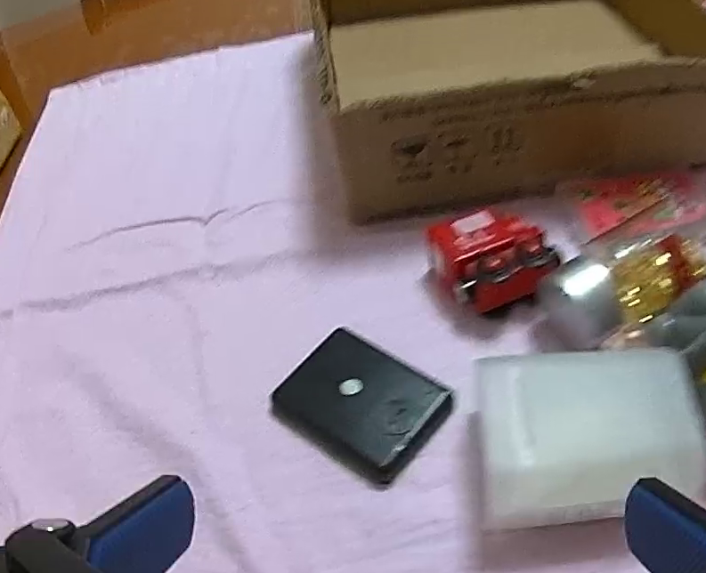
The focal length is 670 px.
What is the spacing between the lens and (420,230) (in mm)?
356

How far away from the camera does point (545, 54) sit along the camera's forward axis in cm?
44.8

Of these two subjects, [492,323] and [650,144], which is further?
[650,144]

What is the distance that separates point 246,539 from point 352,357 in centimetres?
9.3

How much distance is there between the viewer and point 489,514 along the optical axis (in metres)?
0.222

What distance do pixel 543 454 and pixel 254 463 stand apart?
4.84 inches

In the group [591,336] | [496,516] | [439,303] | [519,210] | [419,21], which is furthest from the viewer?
[419,21]

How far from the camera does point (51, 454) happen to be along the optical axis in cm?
28.8

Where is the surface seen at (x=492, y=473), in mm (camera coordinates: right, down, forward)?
(48, 64, 218)

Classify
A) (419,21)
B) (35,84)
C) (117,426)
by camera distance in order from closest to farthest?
(117,426)
(419,21)
(35,84)

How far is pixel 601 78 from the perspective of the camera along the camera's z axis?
309 millimetres

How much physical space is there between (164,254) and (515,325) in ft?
0.652

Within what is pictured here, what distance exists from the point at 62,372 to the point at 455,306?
204mm

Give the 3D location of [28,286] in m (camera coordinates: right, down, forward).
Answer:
(-0.198, -0.002, 0.370)

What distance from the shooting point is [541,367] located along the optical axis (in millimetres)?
239

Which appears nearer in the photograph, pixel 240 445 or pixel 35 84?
pixel 240 445

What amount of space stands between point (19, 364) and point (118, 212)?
120mm

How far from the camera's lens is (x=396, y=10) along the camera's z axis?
0.515 meters

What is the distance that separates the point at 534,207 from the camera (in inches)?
14.09

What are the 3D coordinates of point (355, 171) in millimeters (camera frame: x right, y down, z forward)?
(1, -59, 336)

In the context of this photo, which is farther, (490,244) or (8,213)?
(8,213)

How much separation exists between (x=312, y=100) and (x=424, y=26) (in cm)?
11.9

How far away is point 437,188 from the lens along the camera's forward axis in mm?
351
